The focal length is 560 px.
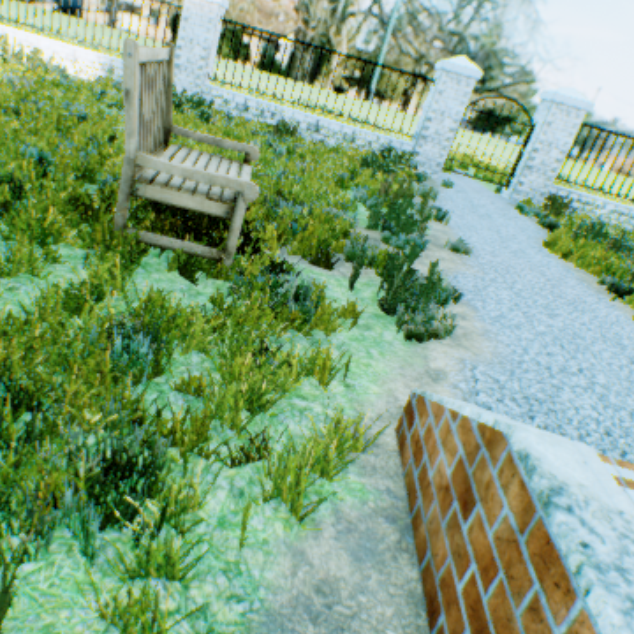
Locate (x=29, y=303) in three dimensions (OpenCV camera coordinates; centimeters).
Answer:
(-160, -7, 299)

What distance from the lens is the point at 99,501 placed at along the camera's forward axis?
1.77 meters

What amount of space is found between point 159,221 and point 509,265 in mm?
4534

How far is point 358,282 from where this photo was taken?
496 centimetres

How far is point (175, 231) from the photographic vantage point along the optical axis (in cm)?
457

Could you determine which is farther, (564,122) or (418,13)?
(418,13)

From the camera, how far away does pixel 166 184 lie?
387 cm

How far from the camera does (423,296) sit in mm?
4621

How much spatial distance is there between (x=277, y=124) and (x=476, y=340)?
27.0ft

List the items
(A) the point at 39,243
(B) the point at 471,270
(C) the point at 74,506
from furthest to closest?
(B) the point at 471,270 > (A) the point at 39,243 > (C) the point at 74,506

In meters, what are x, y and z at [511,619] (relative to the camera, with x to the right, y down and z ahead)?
(0.48, 0.76, 1.49)

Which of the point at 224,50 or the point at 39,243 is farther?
the point at 224,50

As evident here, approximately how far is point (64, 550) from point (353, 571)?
39.3 inches

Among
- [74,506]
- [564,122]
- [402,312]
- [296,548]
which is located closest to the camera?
[74,506]

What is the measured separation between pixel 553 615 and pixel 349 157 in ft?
34.3

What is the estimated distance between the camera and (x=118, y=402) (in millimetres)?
2180

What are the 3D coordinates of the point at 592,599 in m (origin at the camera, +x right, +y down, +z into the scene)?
(0.56, 0.58, 1.24)

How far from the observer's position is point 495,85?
63243mm

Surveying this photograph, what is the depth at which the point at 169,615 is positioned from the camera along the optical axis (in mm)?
1674

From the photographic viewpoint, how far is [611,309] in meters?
6.54

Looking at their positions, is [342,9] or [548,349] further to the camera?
[342,9]

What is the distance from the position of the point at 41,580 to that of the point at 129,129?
2.86 metres

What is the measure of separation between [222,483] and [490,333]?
10.0 feet
